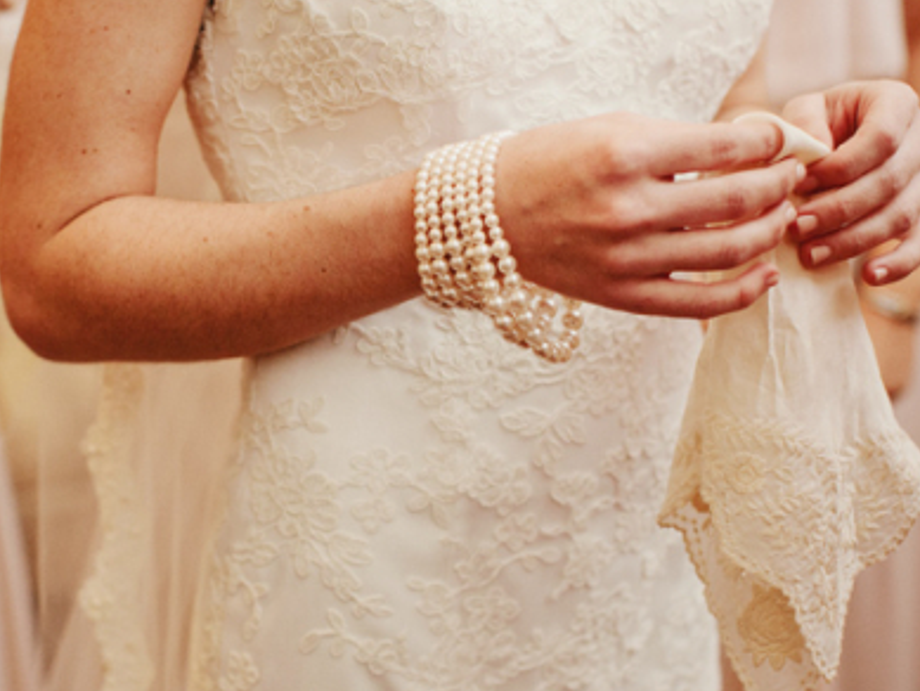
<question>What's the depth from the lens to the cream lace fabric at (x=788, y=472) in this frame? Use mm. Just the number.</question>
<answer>552</answer>
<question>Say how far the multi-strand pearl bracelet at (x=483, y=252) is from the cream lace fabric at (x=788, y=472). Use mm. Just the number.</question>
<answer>180</answer>
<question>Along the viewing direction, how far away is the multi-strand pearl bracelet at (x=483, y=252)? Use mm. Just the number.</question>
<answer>509</answer>
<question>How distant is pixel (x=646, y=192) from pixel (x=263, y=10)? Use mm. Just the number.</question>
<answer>208</answer>
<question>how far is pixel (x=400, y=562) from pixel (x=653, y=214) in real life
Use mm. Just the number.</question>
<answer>228</answer>
